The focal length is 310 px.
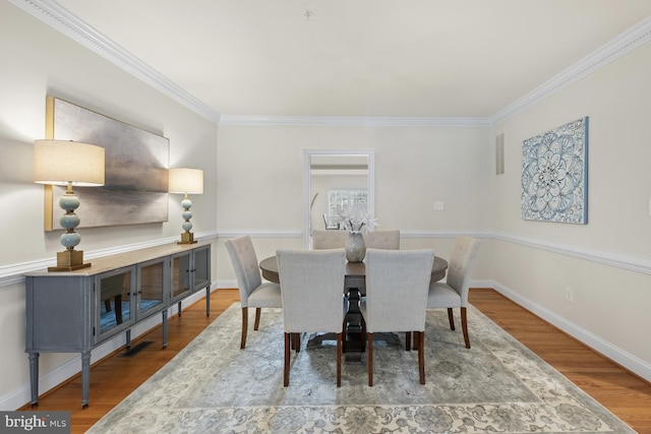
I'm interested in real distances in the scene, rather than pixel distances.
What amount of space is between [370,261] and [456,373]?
110 cm

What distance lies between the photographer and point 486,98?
3.72 meters

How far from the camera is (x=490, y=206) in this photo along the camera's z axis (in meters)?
4.59

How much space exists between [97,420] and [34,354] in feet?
1.84

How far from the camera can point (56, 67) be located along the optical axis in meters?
2.10

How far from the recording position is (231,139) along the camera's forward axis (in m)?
4.56

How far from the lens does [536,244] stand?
11.3 ft

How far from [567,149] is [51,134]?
13.8 feet

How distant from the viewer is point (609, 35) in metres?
2.34

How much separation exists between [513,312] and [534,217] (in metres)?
1.11

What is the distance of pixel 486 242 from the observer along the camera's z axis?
15.1 feet

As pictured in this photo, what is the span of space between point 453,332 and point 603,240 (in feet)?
4.82

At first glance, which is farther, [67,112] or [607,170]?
[607,170]

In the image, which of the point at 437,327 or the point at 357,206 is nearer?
the point at 357,206

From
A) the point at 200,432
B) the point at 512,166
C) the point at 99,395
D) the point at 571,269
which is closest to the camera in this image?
the point at 200,432

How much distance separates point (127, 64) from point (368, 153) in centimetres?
302

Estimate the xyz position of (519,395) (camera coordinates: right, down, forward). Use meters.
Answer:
(1.24, 1.15, 2.01)

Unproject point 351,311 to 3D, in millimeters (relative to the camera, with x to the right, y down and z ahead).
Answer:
(222, 811, 2686)

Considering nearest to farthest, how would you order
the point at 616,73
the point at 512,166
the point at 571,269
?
the point at 616,73 < the point at 571,269 < the point at 512,166

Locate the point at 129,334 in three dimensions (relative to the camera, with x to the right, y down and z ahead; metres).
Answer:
(-1.71, 1.03, 2.74)

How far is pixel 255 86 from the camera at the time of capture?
337cm

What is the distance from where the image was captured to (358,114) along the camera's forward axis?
14.2ft

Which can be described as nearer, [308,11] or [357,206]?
[308,11]
